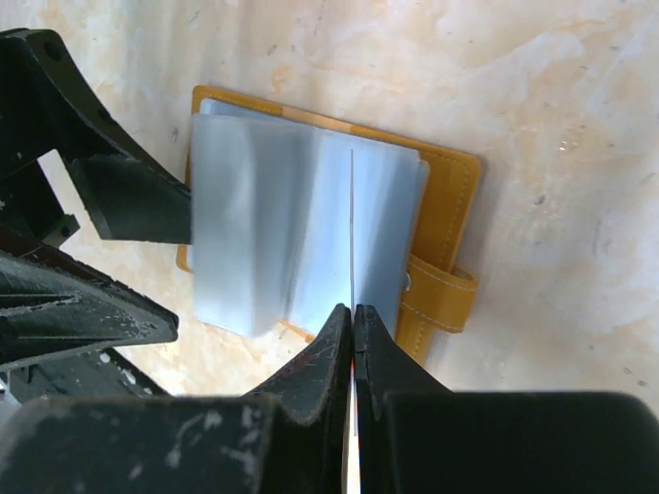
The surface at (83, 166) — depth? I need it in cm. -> It's 22.1 centimeters away.
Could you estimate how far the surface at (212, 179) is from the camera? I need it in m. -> 0.193 meters.
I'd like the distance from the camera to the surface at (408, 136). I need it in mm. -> 178 millimeters or so.
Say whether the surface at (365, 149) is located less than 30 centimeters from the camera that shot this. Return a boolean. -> true
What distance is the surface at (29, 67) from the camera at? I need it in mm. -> Its depth is about 200 millimeters.
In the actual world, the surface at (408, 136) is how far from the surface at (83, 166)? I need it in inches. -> About 6.1 inches apart.
